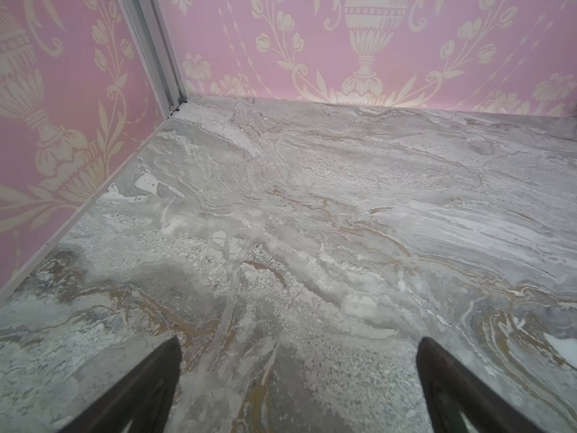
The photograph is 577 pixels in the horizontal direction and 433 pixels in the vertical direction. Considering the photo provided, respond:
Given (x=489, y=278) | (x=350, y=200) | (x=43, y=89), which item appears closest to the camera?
(x=489, y=278)

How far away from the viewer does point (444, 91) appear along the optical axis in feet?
1.206

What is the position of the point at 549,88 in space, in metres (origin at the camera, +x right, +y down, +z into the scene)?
(0.390, -0.178, 0.341)

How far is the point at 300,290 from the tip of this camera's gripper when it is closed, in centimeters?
8.3

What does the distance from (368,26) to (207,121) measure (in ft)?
0.840

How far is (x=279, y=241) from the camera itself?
20.7cm

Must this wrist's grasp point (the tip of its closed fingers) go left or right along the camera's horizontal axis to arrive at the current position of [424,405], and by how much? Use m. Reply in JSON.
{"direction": "right", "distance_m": 0.072}

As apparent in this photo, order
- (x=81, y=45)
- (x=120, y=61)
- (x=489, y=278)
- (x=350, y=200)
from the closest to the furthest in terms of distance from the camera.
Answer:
(x=489, y=278) < (x=350, y=200) < (x=81, y=45) < (x=120, y=61)

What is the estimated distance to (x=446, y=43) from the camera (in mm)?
326

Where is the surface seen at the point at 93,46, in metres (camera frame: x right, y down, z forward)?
(-0.237, -0.194, 0.302)

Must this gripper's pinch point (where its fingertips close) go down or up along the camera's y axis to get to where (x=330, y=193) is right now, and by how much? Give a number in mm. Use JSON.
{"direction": "up", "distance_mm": 71}

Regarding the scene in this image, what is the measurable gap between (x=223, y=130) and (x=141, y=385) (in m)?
0.298

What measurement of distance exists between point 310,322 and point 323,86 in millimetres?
355

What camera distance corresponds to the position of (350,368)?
145 millimetres

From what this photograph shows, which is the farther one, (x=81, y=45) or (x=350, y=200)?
(x=81, y=45)

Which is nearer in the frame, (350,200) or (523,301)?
(523,301)

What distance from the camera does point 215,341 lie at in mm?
158

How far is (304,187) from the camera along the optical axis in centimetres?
25.0

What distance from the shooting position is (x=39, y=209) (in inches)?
10.40

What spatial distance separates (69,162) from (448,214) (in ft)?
1.348

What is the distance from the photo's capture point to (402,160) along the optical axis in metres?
0.275

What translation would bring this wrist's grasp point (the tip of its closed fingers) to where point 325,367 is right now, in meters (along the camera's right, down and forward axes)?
(0.019, 0.035, 0.051)

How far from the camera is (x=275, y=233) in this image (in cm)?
21.2

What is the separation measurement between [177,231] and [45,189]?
0.174 meters

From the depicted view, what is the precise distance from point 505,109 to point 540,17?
0.115 metres

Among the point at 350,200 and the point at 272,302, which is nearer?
the point at 272,302

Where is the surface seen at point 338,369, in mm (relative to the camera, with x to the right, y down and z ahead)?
(30, 85, 145)
